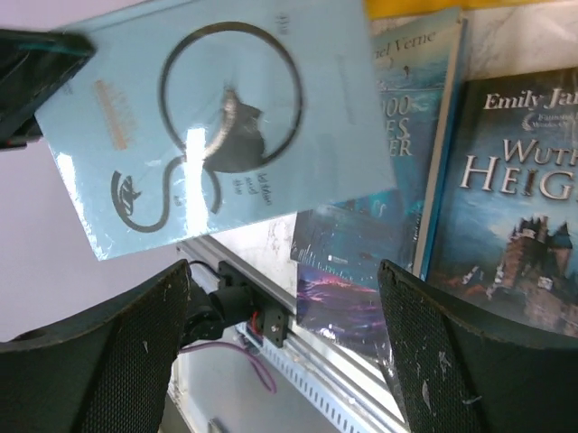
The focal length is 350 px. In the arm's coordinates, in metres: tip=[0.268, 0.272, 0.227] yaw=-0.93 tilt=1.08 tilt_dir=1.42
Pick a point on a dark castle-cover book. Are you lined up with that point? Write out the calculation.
Dark castle-cover book: pixel (504, 256)
Where the gripper would land if it went straight down: (469, 219)
Gap right in the picture ≈ 0.027 m
Gap up in the picture ≈ -0.021 m
Picture right, in the arm's axes = (cos(yaw), sin(yaw)) = (cos(-0.93), sin(-0.93)) = (0.598, -0.802)
Picture up, in the arm's axes = (-sin(yaw), cos(yaw)) = (0.802, 0.598)
Move = gap right × picture right + gap up × picture up = 0.027 × (0.598, -0.802) + (-0.021) × (0.802, 0.598) = (-0.001, -0.034) m
New position = tip + move = (0.268, 0.272) + (-0.001, -0.034) = (0.267, 0.238) m
Distance to move = √((-0.001)² + (-0.034)²) = 0.034 m
Lined up (within 0.02 m)? 0.034 ≥ 0.02, so no
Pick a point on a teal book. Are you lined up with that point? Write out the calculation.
Teal book: pixel (215, 115)
Where the gripper would land if it went straight down: (469, 219)
Gap right in the picture ≈ -0.098 m
Gap up in the picture ≈ 0.071 m
Picture right, in the arm's axes = (cos(yaw), sin(yaw)) = (cos(-0.93), sin(-0.93)) = (0.598, -0.802)
Picture up, in the arm's axes = (-sin(yaw), cos(yaw)) = (0.802, 0.598)
Move = gap right × picture right + gap up × picture up = -0.098 × (0.598, -0.802) + 0.071 × (0.802, 0.598) = (-0.002, 0.121) m
New position = tip + move = (0.268, 0.272) + (-0.002, 0.121) = (0.266, 0.393) m
Distance to move = √((-0.002)² + 0.121²) = 0.121 m
Lined up (within 0.02 m)? 0.121 ≥ 0.02, so no
